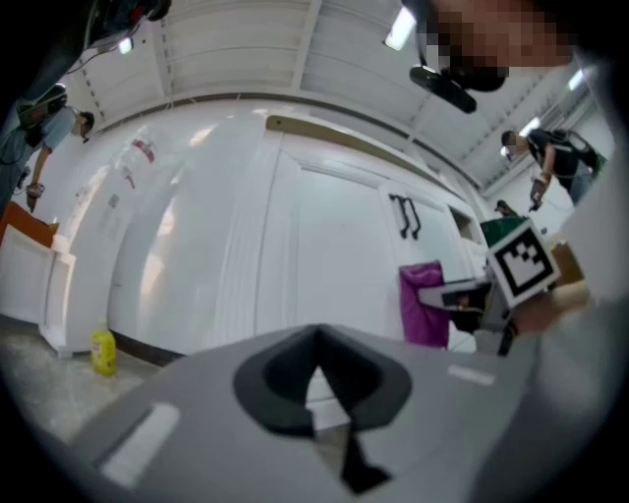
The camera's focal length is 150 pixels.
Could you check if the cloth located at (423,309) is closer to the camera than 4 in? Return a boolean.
False

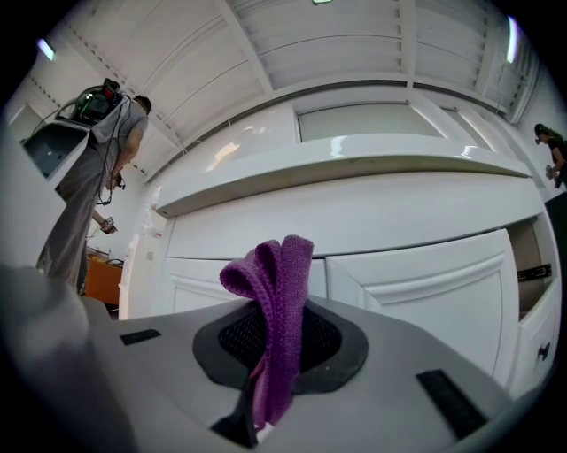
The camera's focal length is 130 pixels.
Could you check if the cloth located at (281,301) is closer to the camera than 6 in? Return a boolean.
True

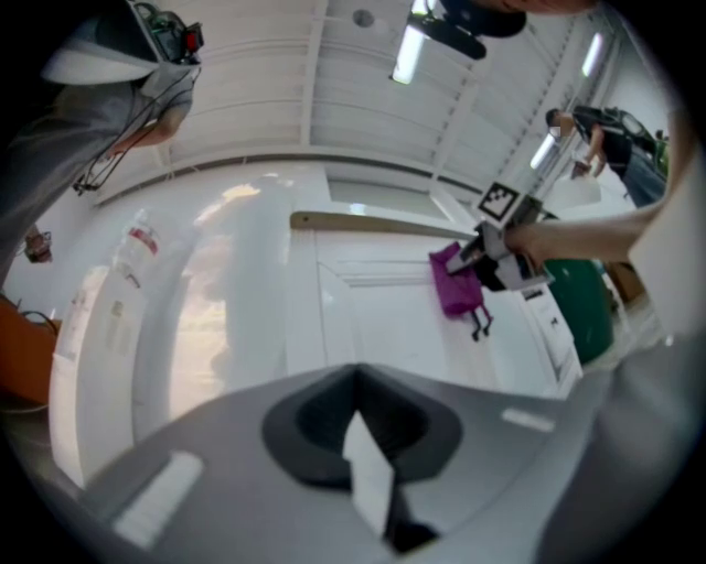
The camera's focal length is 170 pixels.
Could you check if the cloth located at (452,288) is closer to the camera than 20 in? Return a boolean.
True

